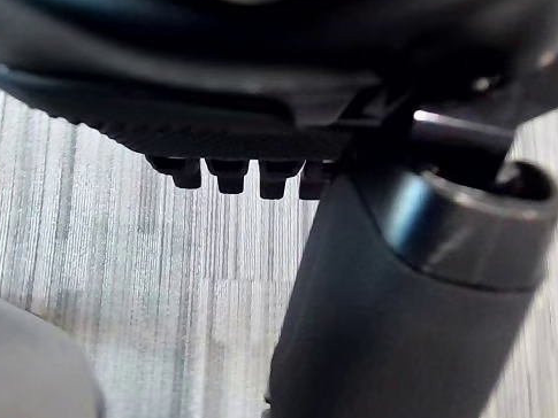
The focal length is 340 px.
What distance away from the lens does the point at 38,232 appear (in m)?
0.473

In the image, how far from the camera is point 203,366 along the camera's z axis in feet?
1.684

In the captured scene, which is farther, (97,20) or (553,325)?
(553,325)

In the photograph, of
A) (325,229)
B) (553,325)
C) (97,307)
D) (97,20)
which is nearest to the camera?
(97,20)

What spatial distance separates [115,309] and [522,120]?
1.776 ft

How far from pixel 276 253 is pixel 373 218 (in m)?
0.560

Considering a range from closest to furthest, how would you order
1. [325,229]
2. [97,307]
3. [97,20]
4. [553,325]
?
[97,20] < [325,229] < [97,307] < [553,325]

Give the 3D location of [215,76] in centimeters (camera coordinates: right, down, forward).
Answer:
(-0.8, -1.6, 4.3)

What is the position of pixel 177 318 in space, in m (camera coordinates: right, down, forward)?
(-0.159, 0.173, 0.516)

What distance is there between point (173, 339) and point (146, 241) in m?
0.158

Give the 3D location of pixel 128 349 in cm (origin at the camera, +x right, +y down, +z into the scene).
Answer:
(-22.4, 20.9, 48.0)

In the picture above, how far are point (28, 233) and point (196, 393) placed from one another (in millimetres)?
340

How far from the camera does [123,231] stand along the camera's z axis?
1.695 feet

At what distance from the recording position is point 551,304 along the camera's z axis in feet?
2.834

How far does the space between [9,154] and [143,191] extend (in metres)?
0.187

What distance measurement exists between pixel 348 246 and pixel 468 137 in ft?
0.072

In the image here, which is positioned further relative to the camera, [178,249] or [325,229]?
[178,249]

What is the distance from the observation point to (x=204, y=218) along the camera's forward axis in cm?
56.9

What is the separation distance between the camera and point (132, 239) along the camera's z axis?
1.701ft

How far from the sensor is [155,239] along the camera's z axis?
0.532 metres

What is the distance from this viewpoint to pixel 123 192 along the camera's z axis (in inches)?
20.87

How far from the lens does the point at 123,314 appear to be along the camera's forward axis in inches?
19.26

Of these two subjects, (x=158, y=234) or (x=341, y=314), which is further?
(x=158, y=234)
